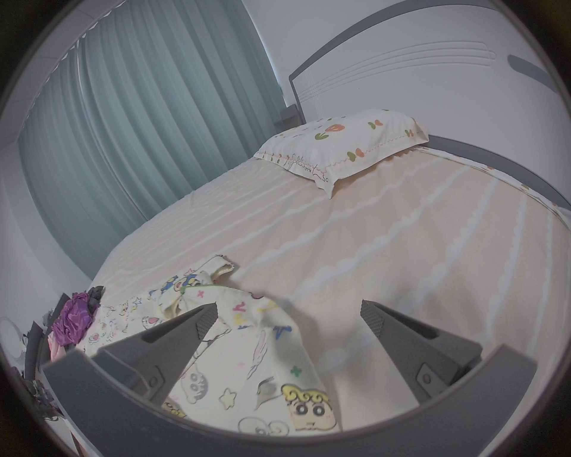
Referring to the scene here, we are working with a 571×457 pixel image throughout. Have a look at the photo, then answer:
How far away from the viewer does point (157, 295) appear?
20.0 cm

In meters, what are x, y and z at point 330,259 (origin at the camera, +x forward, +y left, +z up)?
(0.179, -0.054, -0.036)

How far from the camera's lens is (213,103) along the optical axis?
0.961 metres

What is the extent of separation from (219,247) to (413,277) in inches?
12.05

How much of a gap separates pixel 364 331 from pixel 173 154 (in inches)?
61.27

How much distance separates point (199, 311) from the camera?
0.238ft

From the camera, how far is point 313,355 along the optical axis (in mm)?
108

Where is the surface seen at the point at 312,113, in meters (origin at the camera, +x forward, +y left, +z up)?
(0.830, -0.173, 0.733)

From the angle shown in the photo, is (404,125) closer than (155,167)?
Yes

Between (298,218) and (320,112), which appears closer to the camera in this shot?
(298,218)

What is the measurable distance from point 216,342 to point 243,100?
1.556 m

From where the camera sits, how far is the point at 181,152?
106.1 centimetres

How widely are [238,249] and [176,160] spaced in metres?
1.331

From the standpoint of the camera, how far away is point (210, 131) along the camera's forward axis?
42.10 inches

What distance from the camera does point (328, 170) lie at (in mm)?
271

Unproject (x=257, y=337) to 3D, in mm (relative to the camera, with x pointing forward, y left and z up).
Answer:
(136, 29, -110)

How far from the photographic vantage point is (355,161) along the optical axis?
0.287 metres

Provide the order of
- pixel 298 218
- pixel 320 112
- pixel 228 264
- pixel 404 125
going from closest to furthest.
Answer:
pixel 228 264
pixel 298 218
pixel 404 125
pixel 320 112

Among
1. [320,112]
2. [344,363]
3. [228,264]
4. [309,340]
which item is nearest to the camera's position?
[344,363]

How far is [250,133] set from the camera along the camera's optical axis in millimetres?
1226

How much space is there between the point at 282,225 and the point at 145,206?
5.280 feet

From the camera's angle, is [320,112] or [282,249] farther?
[320,112]

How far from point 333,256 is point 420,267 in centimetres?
9.9
